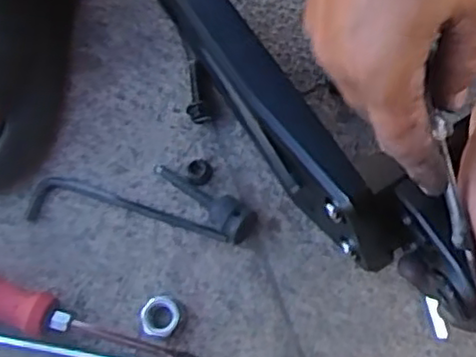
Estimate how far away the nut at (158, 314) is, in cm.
44.2
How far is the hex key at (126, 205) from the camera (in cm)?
46.8
